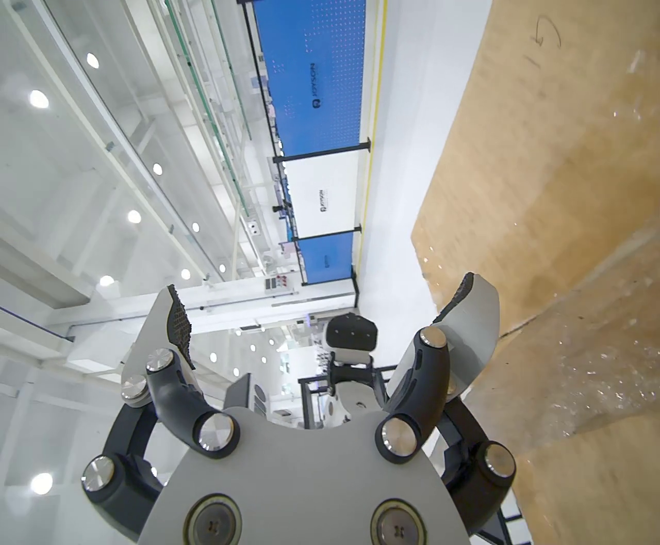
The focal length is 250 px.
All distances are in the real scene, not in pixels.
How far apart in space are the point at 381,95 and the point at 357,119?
1.350ft

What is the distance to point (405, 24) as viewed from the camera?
1.610 meters

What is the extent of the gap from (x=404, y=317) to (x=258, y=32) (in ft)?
9.826

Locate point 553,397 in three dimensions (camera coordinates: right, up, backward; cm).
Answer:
(28.0, -15.2, -26.9)

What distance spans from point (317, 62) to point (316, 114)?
18.39 inches

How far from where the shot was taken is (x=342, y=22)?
1.994 m

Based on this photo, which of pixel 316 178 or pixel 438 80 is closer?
pixel 438 80

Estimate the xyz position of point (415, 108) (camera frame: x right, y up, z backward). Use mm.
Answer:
(712, 1157, -1720)

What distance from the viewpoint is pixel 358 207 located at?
3.706m

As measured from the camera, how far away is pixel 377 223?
3.124 m

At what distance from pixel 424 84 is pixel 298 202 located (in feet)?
7.152

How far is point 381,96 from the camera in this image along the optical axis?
2.320 metres

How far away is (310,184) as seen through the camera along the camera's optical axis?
128.65 inches

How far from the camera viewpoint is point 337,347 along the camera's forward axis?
25.6 cm

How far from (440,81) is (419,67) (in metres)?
0.293

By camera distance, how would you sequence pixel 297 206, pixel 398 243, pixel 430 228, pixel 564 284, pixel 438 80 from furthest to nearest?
pixel 297 206 → pixel 398 243 → pixel 438 80 → pixel 430 228 → pixel 564 284

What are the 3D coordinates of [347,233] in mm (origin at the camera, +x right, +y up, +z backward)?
(491, 573, -4153)

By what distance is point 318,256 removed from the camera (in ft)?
14.952

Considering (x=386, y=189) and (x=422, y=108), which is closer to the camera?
(x=422, y=108)

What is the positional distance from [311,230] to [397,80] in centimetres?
237.3

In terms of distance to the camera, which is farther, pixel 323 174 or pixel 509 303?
pixel 323 174

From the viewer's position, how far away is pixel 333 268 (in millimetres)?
4912

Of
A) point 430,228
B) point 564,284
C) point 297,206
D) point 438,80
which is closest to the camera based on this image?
point 564,284
